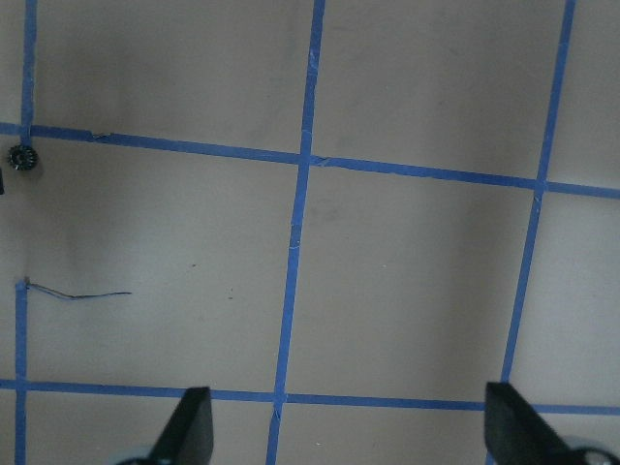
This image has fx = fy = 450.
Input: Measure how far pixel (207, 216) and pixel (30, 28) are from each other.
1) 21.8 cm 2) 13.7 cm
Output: 1
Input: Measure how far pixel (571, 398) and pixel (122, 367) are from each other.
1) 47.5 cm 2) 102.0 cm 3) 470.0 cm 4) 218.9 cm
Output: 1
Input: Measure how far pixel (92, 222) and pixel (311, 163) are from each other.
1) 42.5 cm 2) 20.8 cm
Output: 2
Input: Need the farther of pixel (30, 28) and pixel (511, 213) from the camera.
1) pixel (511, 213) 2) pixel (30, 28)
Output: 1
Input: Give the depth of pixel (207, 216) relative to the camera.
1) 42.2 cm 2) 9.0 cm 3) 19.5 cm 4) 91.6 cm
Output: 1
